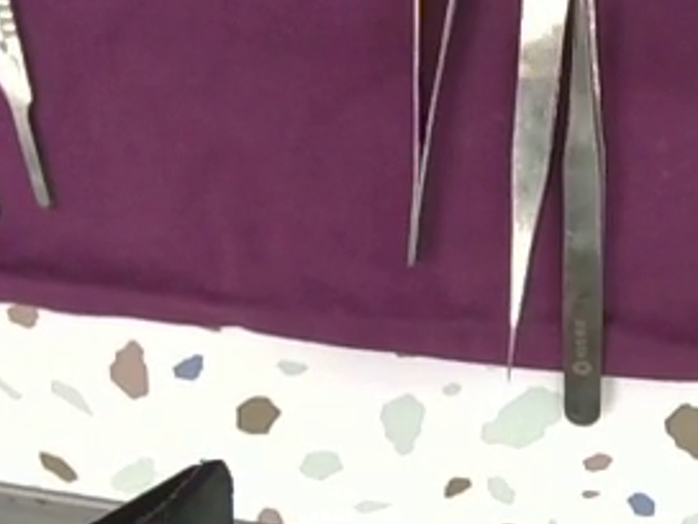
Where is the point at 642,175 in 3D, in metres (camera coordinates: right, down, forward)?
(0.071, -0.021, 0.239)

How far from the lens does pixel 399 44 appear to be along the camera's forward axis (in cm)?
24.0

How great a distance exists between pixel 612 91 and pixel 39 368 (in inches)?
7.48

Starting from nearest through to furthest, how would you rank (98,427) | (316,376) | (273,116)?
(273,116), (316,376), (98,427)

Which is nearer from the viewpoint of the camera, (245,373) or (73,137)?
(73,137)

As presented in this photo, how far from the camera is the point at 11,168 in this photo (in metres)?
0.281

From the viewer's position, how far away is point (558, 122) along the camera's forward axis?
0.780 feet

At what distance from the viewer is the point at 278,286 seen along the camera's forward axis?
27.6cm

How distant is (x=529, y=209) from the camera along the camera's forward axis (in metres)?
0.246

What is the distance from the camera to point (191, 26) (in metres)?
0.251

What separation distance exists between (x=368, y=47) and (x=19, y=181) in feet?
0.339

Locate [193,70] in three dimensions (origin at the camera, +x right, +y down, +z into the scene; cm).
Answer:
(-3.6, -4.5, 25.5)

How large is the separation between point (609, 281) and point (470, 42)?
0.227ft

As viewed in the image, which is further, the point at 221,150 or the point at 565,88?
the point at 221,150

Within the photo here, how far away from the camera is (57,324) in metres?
0.308

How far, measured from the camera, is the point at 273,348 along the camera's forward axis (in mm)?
294

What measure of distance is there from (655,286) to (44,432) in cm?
19.8

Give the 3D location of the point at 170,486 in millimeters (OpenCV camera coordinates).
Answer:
(-23, 29, 133)

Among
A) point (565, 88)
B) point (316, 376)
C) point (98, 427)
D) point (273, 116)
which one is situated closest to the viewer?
point (565, 88)

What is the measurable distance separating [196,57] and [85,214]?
2.24 inches

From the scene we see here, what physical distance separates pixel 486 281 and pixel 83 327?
12.2 centimetres

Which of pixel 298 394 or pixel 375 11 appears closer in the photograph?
pixel 375 11

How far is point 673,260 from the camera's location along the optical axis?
247 mm
